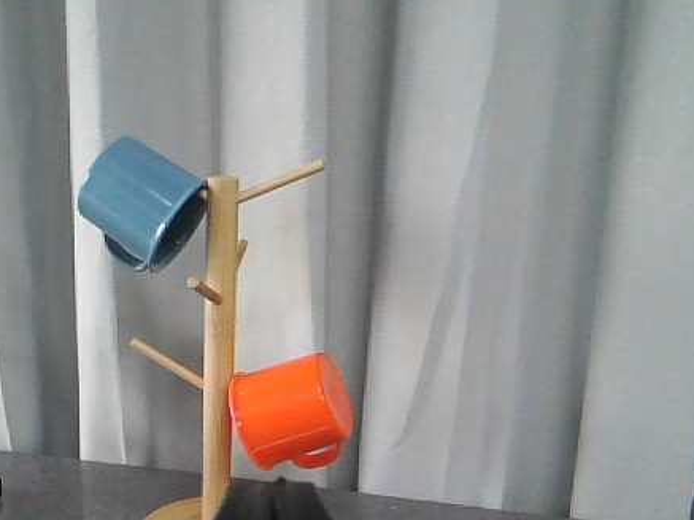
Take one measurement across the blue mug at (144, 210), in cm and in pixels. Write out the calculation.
Real span ≈ 8.1 cm
Edges: (87, 176), (188, 236)
Apparent span = √((188 - 87)² + (236 - 176)²) = 117 px
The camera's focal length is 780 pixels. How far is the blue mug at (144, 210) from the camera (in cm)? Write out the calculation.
Depth = focal length · real span / apparent span = 780 · 8.1 / 117 = 54.0 cm
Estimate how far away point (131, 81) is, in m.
0.652
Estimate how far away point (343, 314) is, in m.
0.682
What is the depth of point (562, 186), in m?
0.612
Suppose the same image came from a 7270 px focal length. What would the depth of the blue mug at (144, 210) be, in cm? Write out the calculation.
Depth = focal length · real span / apparent span = 7270 · 8.1 / 117 = 503.3 cm
